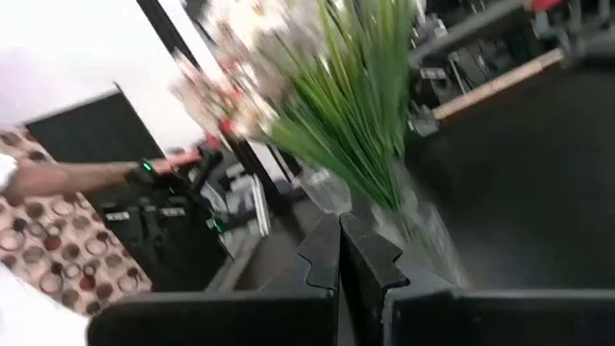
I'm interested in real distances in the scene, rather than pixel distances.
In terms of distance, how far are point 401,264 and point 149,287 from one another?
8.599 feet

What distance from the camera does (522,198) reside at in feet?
1.212

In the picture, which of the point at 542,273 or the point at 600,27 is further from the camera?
the point at 600,27

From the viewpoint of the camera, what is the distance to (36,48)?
2.331 metres

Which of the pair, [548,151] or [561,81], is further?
[561,81]

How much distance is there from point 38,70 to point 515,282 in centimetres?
315.0

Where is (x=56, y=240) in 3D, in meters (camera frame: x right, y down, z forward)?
(-1.575, 0.417, 1.885)

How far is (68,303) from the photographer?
1834 mm

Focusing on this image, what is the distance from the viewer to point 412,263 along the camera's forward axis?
69mm

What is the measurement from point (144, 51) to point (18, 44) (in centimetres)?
84.7

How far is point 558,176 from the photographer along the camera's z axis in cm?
37.0

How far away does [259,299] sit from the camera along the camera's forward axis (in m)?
0.034

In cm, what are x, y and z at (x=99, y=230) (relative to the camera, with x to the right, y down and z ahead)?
(-145.8, 39.2, 210.2)

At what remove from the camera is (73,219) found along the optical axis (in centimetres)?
199.9

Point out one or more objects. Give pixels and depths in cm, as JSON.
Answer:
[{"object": "white flowers", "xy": [294, 37], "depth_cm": 17.1}]

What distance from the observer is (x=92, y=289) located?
6.435 feet

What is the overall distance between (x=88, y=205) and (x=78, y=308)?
0.656 meters

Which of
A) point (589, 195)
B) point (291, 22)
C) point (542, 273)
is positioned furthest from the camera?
point (589, 195)
